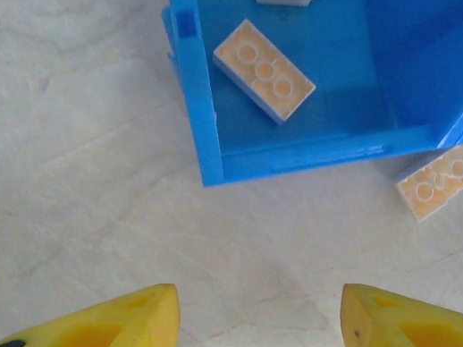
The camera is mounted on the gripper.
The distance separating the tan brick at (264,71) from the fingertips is 7 inches.
